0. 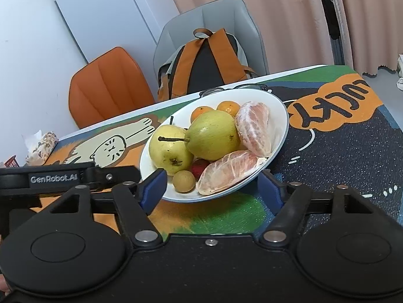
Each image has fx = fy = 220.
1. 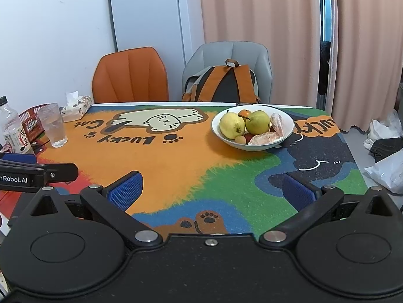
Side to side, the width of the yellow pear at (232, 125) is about 2.3 in.
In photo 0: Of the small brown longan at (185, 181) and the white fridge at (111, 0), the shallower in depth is the small brown longan.
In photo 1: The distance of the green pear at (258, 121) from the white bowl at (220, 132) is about 3.9 in.
